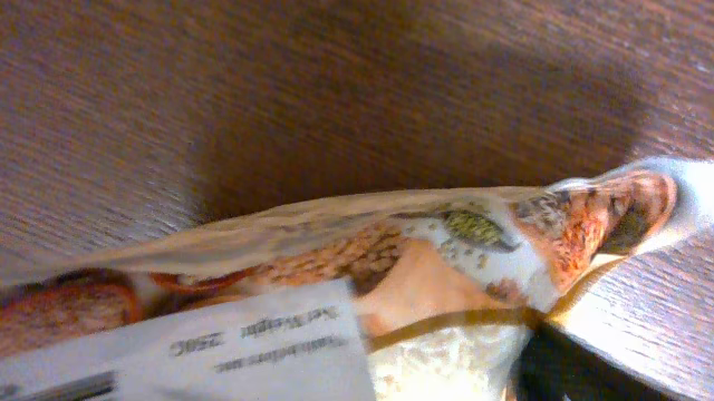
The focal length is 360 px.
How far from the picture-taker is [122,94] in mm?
77

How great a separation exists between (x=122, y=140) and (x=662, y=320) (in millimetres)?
145

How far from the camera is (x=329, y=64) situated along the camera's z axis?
7.6cm

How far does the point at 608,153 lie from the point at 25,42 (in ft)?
0.419

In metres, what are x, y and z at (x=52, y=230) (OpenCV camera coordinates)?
(-0.077, 0.007, 0.090)

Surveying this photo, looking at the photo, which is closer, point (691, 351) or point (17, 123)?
point (17, 123)

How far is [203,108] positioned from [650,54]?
0.094 metres

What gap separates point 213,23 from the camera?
0.072 metres

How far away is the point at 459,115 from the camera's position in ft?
0.261

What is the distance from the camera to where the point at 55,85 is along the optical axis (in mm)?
76

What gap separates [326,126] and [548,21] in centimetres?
5.0

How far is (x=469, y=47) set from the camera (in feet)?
0.243

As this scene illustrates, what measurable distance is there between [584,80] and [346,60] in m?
0.050

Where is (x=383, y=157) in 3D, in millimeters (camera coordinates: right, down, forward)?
(6, -10, 83)

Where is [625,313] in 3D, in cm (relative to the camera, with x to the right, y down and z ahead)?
(7.2, 3.1, 9.7)

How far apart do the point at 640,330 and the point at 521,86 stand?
0.078 m

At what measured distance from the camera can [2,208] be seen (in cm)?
8.7

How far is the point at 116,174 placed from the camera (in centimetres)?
8.4

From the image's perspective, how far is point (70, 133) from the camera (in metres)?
0.080

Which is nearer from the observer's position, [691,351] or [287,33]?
[287,33]
